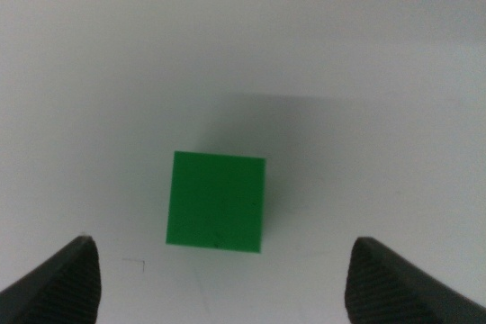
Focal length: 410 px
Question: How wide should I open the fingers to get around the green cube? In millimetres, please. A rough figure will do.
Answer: 49

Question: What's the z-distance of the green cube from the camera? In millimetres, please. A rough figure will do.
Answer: 213

